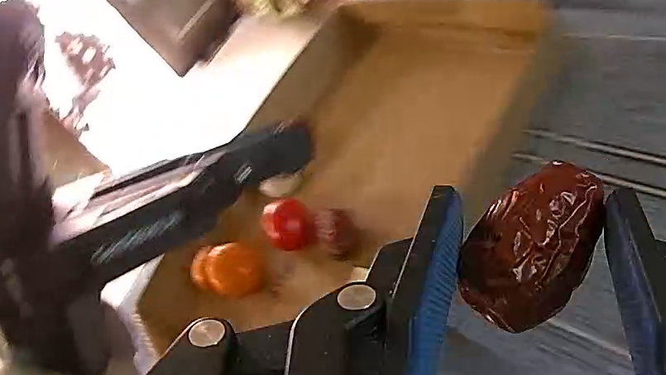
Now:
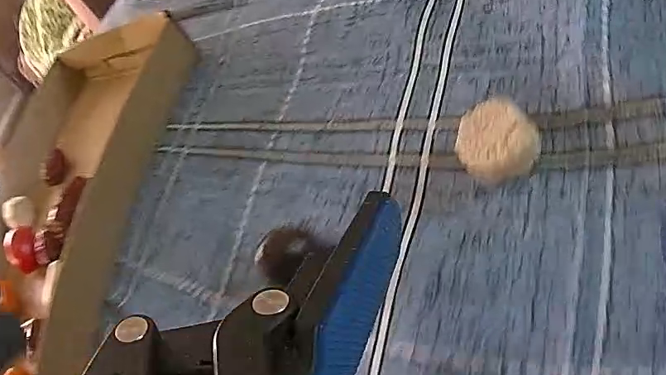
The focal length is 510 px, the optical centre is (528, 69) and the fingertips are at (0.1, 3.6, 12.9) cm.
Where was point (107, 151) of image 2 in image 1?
[487, 150]
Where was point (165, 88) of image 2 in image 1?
[537, 87]
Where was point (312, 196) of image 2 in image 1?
out of view
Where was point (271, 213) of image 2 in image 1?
out of view
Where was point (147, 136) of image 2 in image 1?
[512, 138]
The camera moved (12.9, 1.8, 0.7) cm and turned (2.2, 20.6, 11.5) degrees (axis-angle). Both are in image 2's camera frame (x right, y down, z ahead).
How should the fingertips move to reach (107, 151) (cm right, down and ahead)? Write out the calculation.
Match in image 1: (487, 150)
Lens distortion: too large to triangulate
Depth ≈ 19.5 cm
Right of the camera ≈ -21.9 cm
Down from the camera ≈ 4.3 cm
From the fingertips = (right, down, depth) - fingertips = (-21.9, 4.3, 19.5) - (0.1, 3.6, 12.9) = (-22.0, 0.7, 6.6) cm
Is that point where the fingertips would close? no
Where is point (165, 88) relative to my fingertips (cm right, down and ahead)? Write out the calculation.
Match in image 1: (537, 87)
Lens distortion: too large to triangulate
Depth ≈ 24.5 cm
Right of the camera ≈ -21.4 cm
Down from the camera ≈ 1.1 cm
From the fingertips = (right, down, depth) - fingertips = (-21.4, 1.1, 24.5) - (0.1, 3.6, 12.9) = (-21.5, -2.5, 11.6) cm
Is that point where the fingertips would close? no
